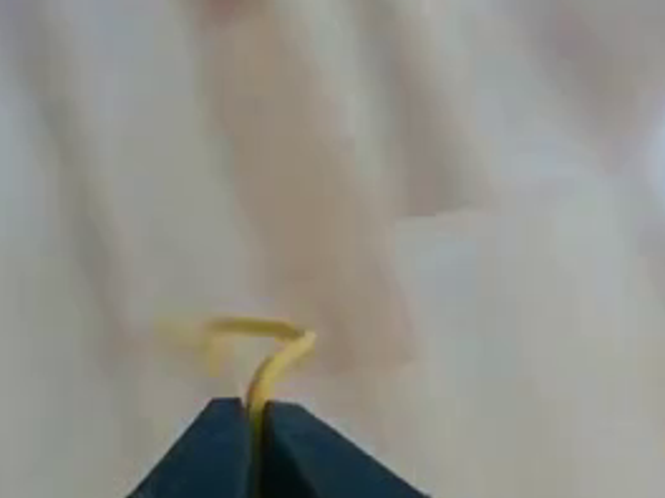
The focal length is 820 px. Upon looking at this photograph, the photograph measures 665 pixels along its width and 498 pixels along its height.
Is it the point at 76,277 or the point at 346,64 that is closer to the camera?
the point at 76,277

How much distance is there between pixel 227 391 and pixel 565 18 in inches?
8.12

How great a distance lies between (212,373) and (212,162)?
7.4 cm

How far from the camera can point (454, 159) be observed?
11.74 inches

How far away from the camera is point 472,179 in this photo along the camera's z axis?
0.296m

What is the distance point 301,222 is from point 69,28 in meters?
0.108

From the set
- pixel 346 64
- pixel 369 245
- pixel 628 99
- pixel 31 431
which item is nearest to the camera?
pixel 31 431

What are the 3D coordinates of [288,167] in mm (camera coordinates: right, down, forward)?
(-16, -27, 279)

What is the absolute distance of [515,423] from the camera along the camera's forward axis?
0.843 ft

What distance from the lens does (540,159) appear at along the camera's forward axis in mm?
308

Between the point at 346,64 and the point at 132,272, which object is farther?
the point at 346,64

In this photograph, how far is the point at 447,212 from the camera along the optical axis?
287mm

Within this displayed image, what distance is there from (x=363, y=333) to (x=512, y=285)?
55mm

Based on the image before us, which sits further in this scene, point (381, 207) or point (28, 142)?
point (381, 207)

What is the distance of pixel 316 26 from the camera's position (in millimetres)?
312

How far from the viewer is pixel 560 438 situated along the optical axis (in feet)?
0.849

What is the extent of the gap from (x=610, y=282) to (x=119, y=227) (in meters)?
0.163

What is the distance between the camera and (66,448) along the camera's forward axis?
8.52 inches

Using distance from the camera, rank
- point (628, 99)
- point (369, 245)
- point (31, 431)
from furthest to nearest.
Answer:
point (628, 99)
point (369, 245)
point (31, 431)

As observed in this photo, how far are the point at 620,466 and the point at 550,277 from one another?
63 mm

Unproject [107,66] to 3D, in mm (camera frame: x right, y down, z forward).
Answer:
(-78, -63, 280)

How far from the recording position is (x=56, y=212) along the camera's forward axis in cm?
24.9

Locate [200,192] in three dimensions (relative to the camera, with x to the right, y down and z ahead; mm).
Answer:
(-43, -18, 266)
